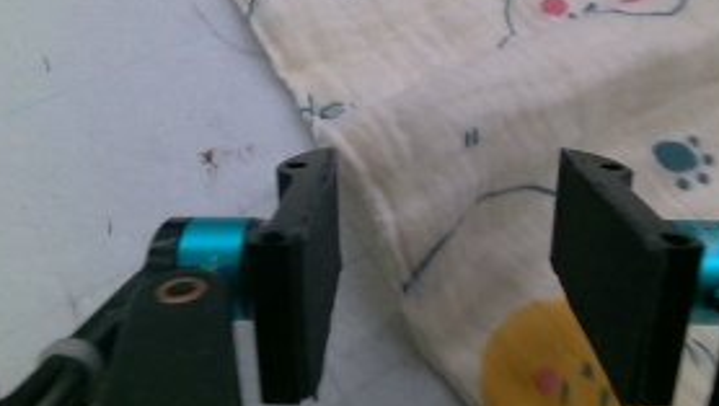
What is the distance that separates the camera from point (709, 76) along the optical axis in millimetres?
145

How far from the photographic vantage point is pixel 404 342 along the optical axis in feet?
0.341

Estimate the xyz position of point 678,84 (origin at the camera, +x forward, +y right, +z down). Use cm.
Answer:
(14.0, 8.4, -3.1)

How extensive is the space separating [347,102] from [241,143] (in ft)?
0.091

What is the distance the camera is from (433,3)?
0.164 metres

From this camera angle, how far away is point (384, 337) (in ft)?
0.341

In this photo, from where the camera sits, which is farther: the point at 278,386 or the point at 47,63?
the point at 47,63

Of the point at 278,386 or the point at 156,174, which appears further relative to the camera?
the point at 156,174

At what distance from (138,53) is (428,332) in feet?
0.361

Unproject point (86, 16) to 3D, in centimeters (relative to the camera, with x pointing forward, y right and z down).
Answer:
(16.0, -7.8, -5.3)

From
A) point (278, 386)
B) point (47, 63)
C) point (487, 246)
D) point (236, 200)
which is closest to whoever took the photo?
point (278, 386)

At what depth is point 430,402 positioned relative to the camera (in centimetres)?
11.0

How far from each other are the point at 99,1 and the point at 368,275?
120 mm

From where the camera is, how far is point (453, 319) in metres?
0.100

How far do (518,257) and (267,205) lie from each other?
0.057 m

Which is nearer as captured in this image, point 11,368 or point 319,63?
point 11,368

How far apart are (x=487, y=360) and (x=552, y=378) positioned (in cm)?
1.1

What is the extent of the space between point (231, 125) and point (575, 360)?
0.310ft

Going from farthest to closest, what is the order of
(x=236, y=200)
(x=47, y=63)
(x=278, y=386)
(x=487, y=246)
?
(x=47, y=63), (x=236, y=200), (x=487, y=246), (x=278, y=386)

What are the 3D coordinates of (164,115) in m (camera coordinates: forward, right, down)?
(0.143, -0.049, -0.022)

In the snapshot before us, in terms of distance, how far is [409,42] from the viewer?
0.156 meters

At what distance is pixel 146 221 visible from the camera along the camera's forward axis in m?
0.129

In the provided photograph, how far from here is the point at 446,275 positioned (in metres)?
0.102
